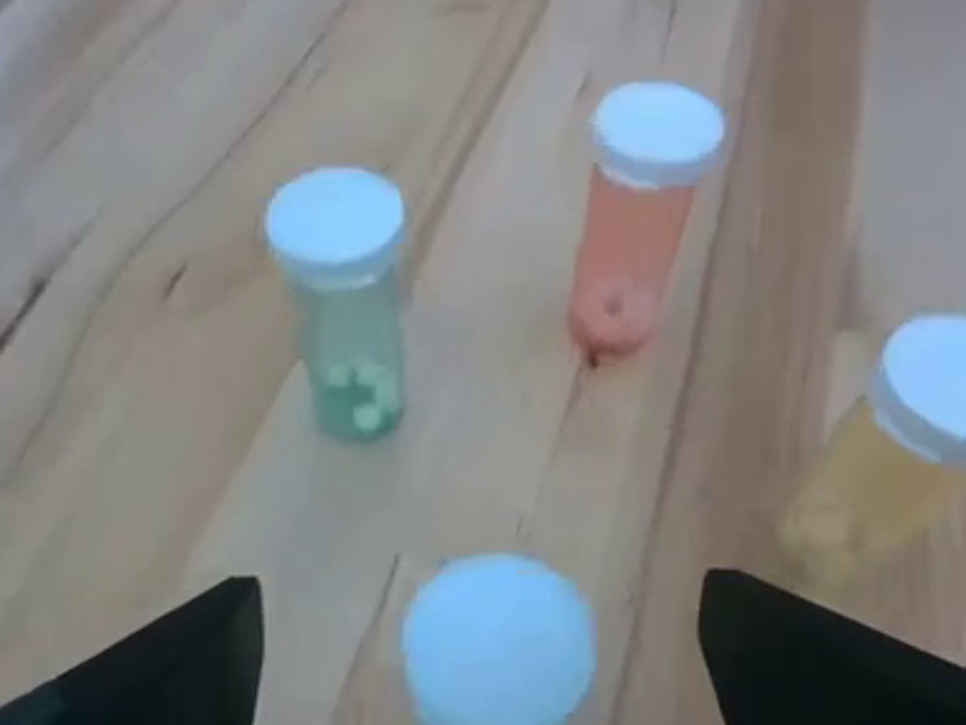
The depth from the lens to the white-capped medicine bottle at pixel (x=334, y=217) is 0.155 meters.
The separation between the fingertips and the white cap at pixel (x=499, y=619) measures 0.004 meters.
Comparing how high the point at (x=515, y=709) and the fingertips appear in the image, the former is lower.
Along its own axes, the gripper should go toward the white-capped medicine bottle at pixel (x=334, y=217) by 0.023 meters left and 0.047 meters up.
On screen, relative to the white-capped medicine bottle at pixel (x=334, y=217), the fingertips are lower.
